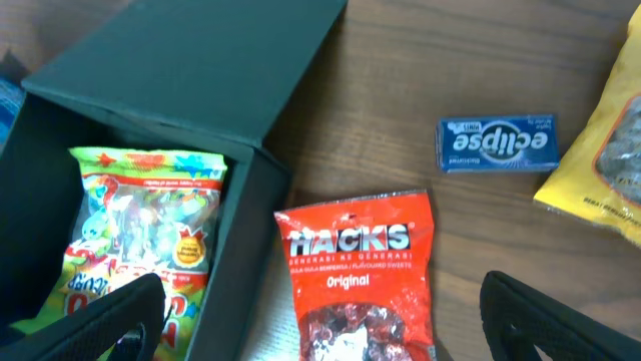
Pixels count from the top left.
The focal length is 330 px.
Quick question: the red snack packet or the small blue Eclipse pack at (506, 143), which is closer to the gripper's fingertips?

The red snack packet.

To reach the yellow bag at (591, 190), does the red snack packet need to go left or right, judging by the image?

Right.

